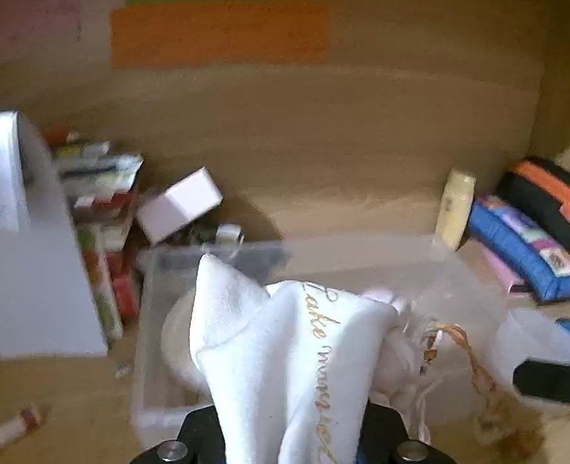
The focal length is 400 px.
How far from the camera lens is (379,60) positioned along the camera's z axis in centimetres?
37.9

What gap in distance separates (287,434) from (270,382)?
1.3 centimetres

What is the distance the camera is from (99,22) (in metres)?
0.29

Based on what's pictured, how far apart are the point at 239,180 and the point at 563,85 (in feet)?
1.42

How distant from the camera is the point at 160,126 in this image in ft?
1.15

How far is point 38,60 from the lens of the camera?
0.28 metres

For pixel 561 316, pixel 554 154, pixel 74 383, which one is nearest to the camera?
pixel 74 383

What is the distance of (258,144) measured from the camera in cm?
38.8

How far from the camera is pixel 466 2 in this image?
0.37m

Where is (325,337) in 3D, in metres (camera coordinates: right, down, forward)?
(0.010, 0.026, 0.096)

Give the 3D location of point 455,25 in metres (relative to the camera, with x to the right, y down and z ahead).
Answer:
(0.190, -0.242, 0.378)

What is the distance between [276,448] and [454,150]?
46.1cm

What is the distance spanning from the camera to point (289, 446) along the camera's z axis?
0.08 m

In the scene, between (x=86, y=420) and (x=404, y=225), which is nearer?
(x=86, y=420)

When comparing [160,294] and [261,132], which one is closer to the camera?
[160,294]

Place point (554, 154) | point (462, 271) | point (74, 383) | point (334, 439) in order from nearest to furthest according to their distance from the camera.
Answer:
point (334, 439) < point (74, 383) < point (462, 271) < point (554, 154)

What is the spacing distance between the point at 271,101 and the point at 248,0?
104 mm

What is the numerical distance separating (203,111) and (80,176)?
0.14 metres

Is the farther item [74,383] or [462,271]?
[462,271]

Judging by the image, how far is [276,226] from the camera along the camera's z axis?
0.44 metres

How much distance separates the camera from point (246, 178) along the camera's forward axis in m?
0.40

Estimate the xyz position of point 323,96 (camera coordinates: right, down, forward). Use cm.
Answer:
(3.8, -13.8, 38.3)

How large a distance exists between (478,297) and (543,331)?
0.354 ft
